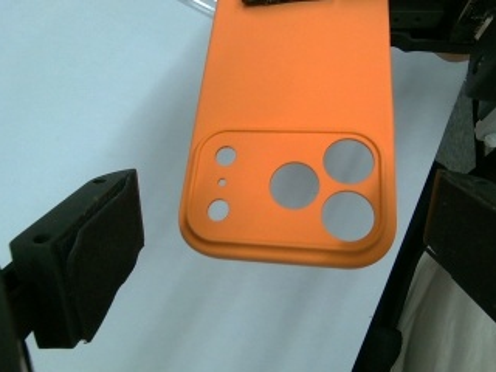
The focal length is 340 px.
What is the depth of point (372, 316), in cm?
24.1
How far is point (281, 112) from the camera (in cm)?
12.5
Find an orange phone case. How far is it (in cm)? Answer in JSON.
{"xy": [296, 93], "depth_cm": 12.7}
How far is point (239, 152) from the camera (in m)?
0.12
